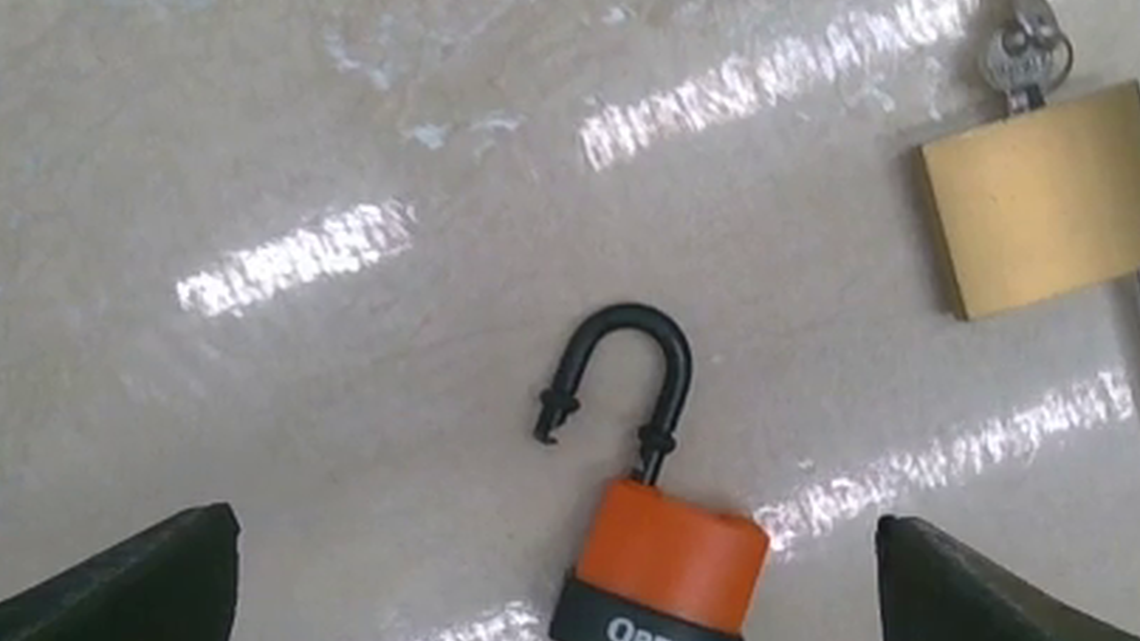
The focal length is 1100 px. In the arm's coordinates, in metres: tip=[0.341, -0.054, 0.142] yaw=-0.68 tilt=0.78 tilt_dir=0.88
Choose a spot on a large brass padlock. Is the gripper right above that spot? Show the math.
Large brass padlock: at (1051, 196)
Spot straight below the gripper: (568, 425)
Error right in the image ≈ 0.115 m
Error up in the image ≈ 0.057 m
Image right, in the arm's axes = (cos(yaw), sin(yaw)) = (cos(-0.68), sin(-0.68)) = (0.778, -0.629)
Image up, in the arm's axes = (-sin(yaw), cos(yaw)) = (0.629, 0.778)
Move = error right × image right + error up × image up = 0.115 × (0.778, -0.629) + 0.057 × (0.629, 0.778) = (0.125, -0.028) m
Target = tip + move = (0.341, -0.054) + (0.125, -0.028) = (0.466, -0.082) m
Distance to move = √(0.125² + (-0.028)²) = 0.128 m
Lined up (within 0.02 m)? 0.128 ≥ 0.02, so no
